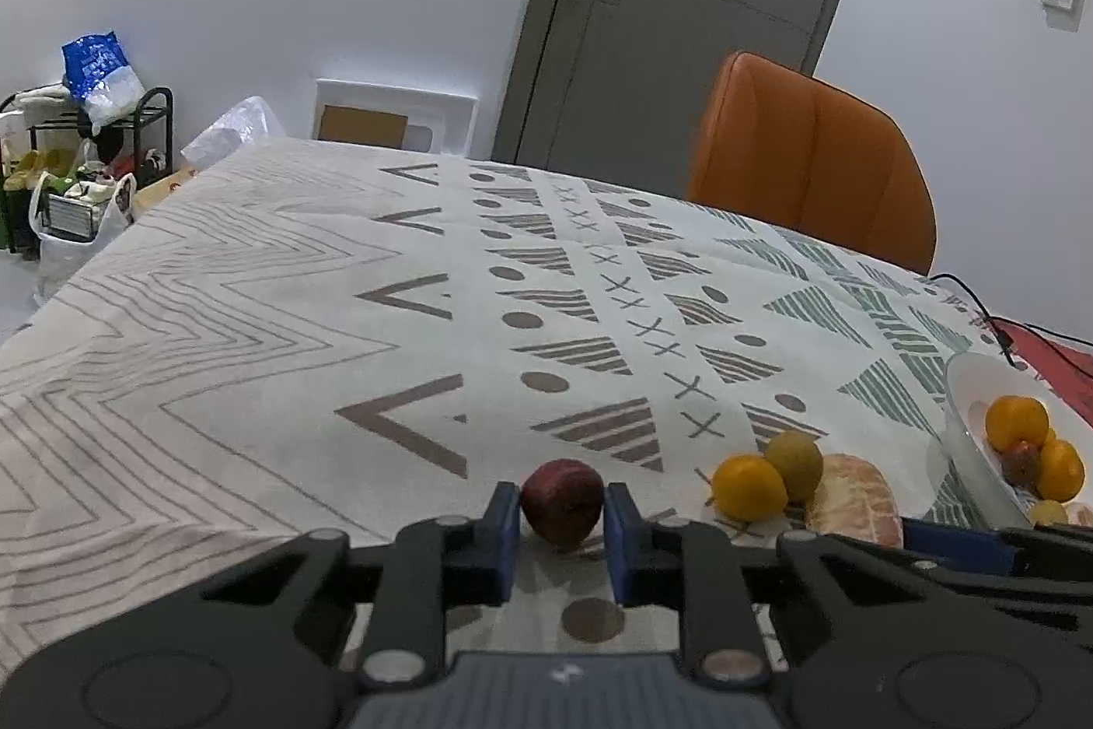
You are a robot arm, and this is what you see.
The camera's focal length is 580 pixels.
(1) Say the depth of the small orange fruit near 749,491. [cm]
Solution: 19 cm
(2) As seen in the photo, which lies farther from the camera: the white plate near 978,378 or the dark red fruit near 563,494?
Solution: The white plate
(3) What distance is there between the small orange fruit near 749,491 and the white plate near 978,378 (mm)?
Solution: 216 mm
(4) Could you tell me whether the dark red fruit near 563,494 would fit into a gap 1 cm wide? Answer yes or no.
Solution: No
